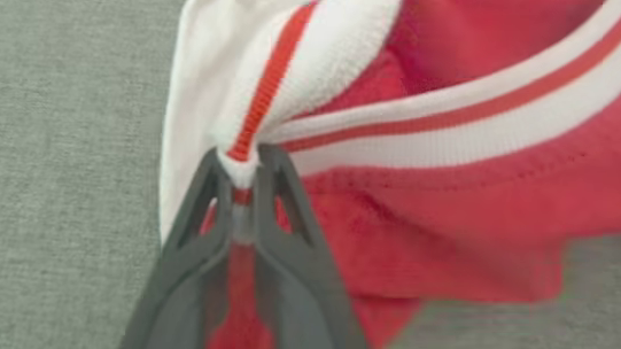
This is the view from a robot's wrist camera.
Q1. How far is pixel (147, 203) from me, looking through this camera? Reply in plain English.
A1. 15.7 centimeters from the camera.

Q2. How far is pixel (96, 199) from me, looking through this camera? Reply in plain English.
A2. 15.5 centimeters from the camera.

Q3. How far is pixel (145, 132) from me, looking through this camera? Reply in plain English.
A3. 17.1 centimeters from the camera.

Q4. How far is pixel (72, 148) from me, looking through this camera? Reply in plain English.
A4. 16.3 centimeters from the camera.

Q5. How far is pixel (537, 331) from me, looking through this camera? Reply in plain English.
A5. 15.7 centimeters from the camera.

